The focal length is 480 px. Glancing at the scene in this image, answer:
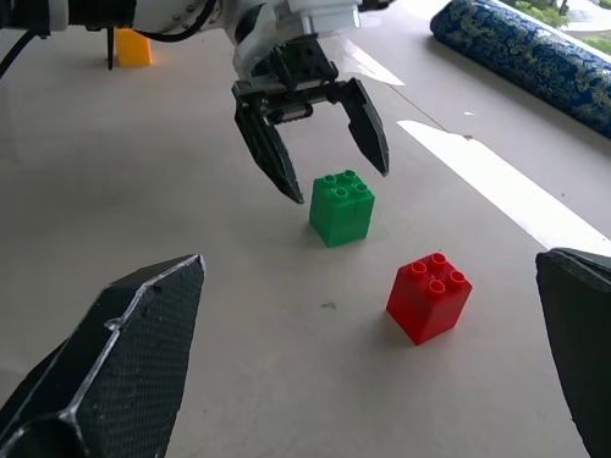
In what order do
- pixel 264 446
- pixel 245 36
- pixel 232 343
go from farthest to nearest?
pixel 245 36, pixel 232 343, pixel 264 446

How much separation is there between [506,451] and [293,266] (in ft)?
0.513

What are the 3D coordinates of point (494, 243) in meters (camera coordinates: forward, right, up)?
(0.342, 0.136, -0.011)

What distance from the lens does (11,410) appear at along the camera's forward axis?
60 millimetres

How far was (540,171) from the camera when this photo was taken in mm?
419

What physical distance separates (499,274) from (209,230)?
19.7 cm

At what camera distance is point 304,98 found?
1.073 feet

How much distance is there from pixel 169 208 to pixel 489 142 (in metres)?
0.298

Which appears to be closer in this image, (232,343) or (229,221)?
(232,343)

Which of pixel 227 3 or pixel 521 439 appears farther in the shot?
pixel 227 3

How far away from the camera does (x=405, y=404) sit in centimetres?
24.6

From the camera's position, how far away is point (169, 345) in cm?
8.4

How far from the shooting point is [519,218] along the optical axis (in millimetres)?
367

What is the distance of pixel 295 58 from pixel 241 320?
0.164 m

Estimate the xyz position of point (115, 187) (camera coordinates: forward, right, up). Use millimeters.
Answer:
(353, -136, 30)

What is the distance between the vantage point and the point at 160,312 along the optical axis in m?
0.081

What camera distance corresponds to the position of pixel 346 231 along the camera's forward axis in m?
0.323

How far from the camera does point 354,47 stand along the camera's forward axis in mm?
583

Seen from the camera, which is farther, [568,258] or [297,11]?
[297,11]

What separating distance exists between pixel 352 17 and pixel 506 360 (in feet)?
0.726

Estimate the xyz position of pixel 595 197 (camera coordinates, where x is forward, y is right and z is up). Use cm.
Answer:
(40.0, 25.0, 2.7)

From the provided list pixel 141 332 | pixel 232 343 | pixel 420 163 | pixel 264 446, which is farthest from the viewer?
pixel 420 163

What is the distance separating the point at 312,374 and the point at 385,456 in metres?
0.054
